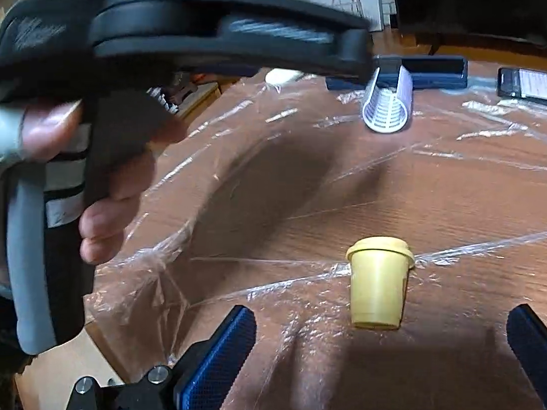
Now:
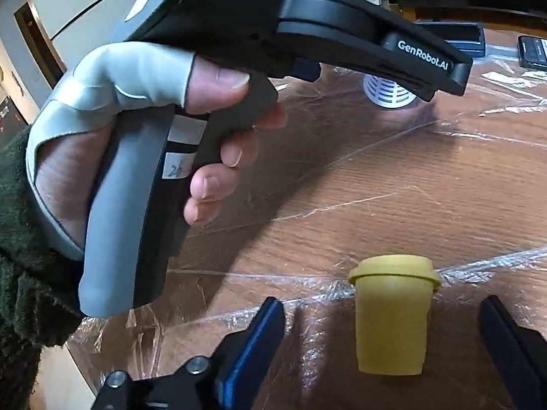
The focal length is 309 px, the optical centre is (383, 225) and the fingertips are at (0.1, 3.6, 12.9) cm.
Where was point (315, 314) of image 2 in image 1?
[319, 288]
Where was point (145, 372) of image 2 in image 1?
[169, 345]
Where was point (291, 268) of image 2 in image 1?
[300, 254]
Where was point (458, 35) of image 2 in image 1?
[443, 68]
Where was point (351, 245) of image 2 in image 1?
[348, 238]
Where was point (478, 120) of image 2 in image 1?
[454, 143]
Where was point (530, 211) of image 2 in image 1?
[491, 213]
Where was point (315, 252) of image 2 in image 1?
[319, 242]
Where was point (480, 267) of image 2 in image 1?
[447, 254]
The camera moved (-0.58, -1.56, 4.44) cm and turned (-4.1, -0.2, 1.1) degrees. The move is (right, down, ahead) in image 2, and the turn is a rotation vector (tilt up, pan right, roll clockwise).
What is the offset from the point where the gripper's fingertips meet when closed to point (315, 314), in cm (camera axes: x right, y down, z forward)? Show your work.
Same point in image 1: (319, 288)
Lens distortion: small
With the camera's turn undone = (319, 288) rotated by (4.1, 0.2, -1.1) degrees = (322, 266)
Disparity in y = 266 − 314 = -48 px
Pixels from centre = 266 − 225 = 41 px
Depth = (focal length × move down − pixels from centre × move ahead) ÷ disparity = (309 × (-1.56) − 41 × 4.44) ÷ (-48) = (-482.04 − 182.04) ÷ (-48) = -664.08 ÷ (-48) = 13.8 cm
Right of the camera ≈ -3.2 cm
Down from the camera ≈ 4.1 cm
From the fingertips = (right, down, depth) − fingertips = (-3.2, 4.1, 13.8) − (0.1, 3.6, 12.9) = (-3.3, 0.5, 0.9) cm
Between the fingers? maybe
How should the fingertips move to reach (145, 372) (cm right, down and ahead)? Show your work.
Same point in image 1: (169, 345)
Lens distortion: too large to triangulate
Depth ≈ 12.6 cm
Right of the camera ≈ -14.1 cm
Down from the camera ≈ 8.7 cm
From the fingertips = (right, down, depth) − fingertips = (-14.1, 8.7, 12.6) − (0.1, 3.6, 12.9) = (-14.2, 5.1, -0.3) cm
Between the fingers? no
